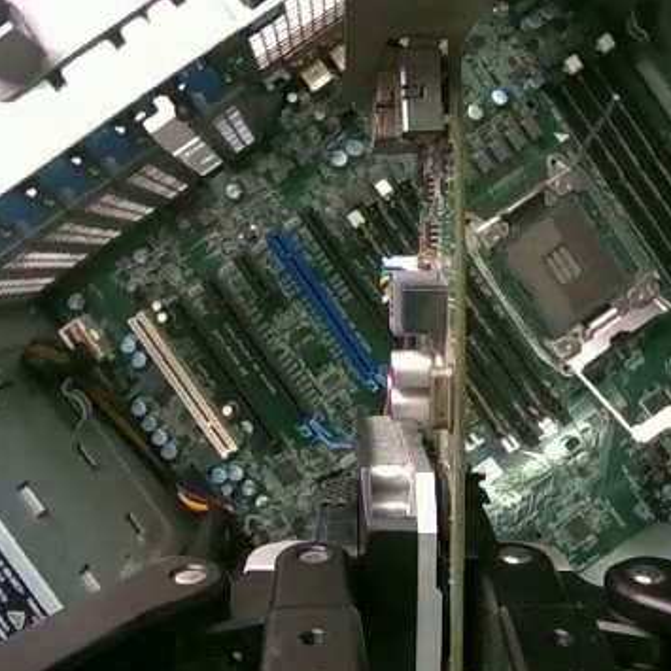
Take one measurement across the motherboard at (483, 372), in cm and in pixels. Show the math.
Physical size ≈ 29.6 cm
Edge pixels: (284, 102), (613, 549)
Size in pixels = √((613 - 284)² + (549 - 102)²) = 555 px
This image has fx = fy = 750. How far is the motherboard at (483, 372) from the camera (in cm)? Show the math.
Depth = focal length · physical size / size in pixels = 750 · 29.6 / 555 = 40.0 cm
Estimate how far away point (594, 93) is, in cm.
39.0
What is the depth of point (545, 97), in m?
0.39
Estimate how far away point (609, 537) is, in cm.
39.8
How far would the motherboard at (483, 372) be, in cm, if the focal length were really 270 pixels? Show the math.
Depth = focal length · physical size / size in pixels = 270 · 29.6 / 555 = 14.4 cm
